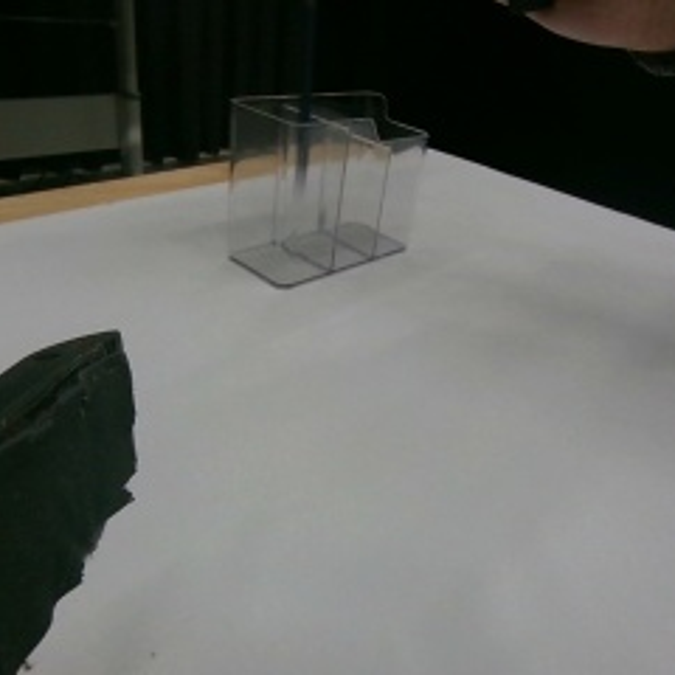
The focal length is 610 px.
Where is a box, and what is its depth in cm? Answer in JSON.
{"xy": [327, 184], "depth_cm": 36.7}
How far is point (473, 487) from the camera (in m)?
0.257
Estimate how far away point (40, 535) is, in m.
0.068
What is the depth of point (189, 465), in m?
0.245
